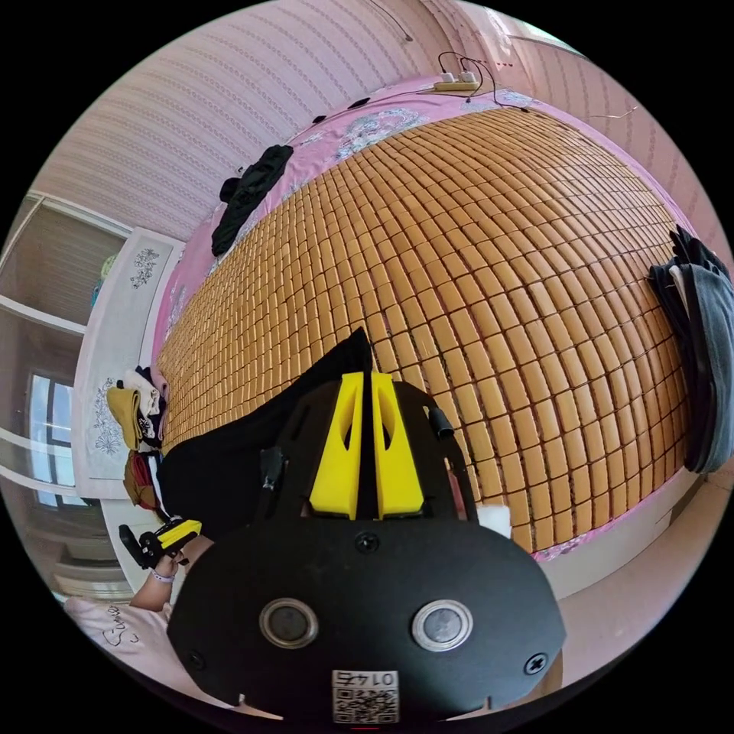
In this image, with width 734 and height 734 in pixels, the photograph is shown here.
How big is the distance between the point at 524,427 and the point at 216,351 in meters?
0.71

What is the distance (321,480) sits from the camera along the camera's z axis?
6.4 centimetres

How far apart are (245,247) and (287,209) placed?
0.20 metres

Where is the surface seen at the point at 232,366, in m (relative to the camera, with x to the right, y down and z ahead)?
(-0.346, -0.021, 0.483)

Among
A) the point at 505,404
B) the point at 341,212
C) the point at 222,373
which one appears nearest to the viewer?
the point at 505,404

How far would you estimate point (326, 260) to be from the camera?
37.4 centimetres

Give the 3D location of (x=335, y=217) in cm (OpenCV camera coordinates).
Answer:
(-7.2, -34.8, 39.8)

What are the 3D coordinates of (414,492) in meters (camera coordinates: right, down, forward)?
(0.015, 0.037, 0.060)

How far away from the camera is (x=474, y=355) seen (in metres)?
0.23

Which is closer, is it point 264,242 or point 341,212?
point 341,212

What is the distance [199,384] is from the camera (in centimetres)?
56.2

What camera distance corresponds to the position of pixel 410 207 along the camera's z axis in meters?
0.31

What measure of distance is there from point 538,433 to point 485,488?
86 millimetres

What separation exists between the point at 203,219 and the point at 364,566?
7.748ft

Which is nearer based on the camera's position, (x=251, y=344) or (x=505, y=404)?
(x=505, y=404)

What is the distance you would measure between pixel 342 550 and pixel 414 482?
31mm

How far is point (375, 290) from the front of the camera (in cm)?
31.5

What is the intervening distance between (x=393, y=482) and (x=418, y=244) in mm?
338

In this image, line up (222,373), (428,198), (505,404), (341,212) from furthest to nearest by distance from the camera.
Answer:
1. (222,373)
2. (341,212)
3. (428,198)
4. (505,404)

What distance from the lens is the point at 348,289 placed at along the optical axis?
0.34 m

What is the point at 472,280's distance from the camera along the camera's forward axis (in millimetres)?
245

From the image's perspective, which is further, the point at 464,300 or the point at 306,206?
the point at 306,206

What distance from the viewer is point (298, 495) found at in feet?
0.19
